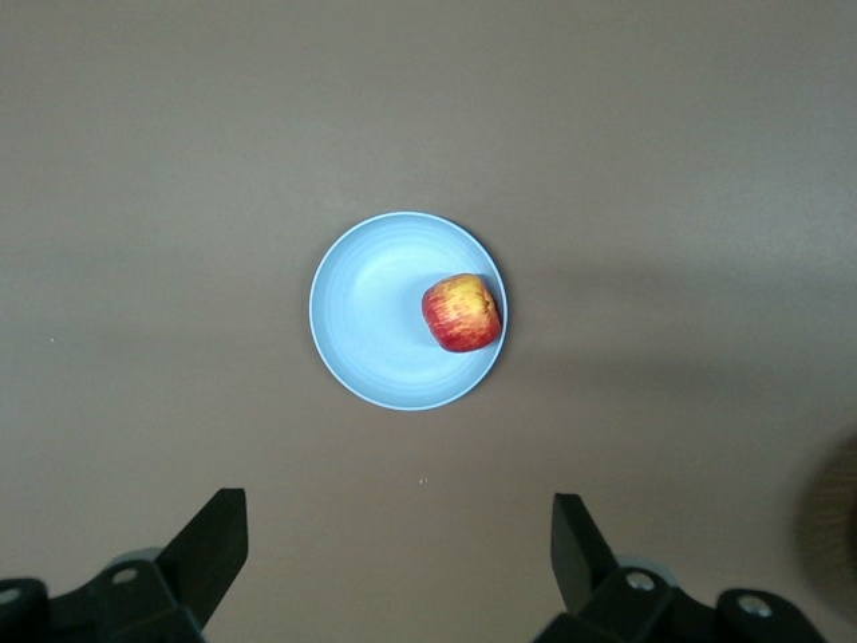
lateral correction for the blue plate near <372, 338>	Left
the apple near <459, 308> from fingertips, gripper axes	34 millimeters to the right, 52 millimeters up, 302 millimeters forward
the blue plate near <372, 338> forward offset from the fingertips along the gripper's axis	385 millimeters
